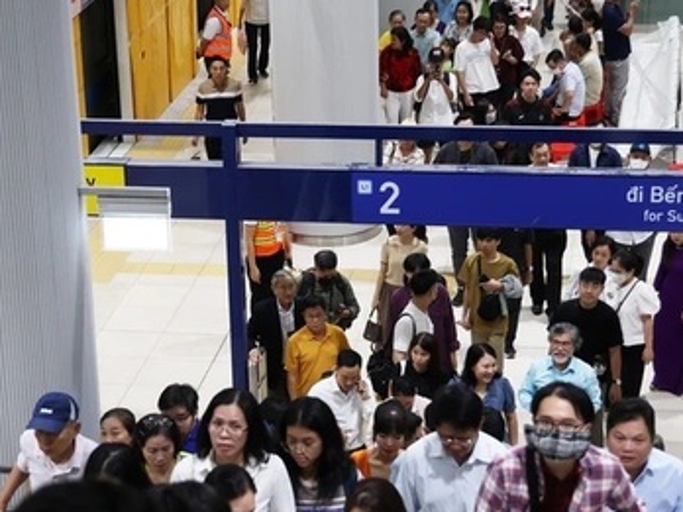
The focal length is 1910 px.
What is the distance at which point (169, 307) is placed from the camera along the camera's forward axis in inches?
616

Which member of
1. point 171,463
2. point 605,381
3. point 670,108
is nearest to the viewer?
point 171,463

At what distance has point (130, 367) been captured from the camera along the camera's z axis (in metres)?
14.3

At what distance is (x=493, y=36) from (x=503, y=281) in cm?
744

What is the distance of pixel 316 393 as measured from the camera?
1008cm

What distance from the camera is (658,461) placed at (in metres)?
7.12

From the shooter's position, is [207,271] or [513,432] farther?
[207,271]

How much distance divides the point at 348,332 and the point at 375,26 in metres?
3.59

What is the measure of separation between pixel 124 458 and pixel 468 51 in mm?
12229

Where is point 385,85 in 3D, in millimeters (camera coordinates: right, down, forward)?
(430, -1677, 18886)

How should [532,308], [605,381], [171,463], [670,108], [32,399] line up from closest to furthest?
[171,463] → [32,399] → [605,381] → [532,308] → [670,108]

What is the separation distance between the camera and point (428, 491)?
24.5ft

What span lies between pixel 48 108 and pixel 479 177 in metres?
2.29

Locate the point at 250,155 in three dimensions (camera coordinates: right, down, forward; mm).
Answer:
(-956, -1049, 20009)

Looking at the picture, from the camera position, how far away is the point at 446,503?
24.4ft

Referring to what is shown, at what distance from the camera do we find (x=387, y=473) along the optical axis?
8.16 metres

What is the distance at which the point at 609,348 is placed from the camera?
37.8 ft

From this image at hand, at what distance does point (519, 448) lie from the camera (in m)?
6.56

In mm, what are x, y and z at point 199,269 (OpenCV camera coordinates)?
(-1239, 119, 16599)

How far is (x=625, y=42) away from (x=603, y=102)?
2.33 feet

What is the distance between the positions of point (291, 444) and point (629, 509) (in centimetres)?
157

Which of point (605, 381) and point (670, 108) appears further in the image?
point (670, 108)

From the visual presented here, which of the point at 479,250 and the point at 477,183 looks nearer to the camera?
the point at 477,183
